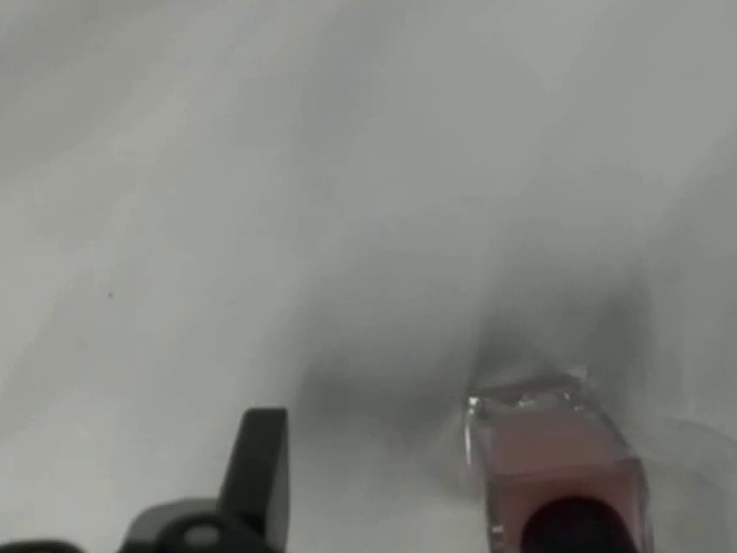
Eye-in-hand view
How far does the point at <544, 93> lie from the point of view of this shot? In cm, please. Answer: about 18.3 centimeters
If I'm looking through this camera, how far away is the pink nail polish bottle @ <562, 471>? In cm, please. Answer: about 15.3 centimeters
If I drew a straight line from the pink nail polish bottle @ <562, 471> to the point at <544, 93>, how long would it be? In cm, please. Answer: about 7.4 centimeters
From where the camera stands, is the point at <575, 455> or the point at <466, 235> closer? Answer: the point at <575, 455>
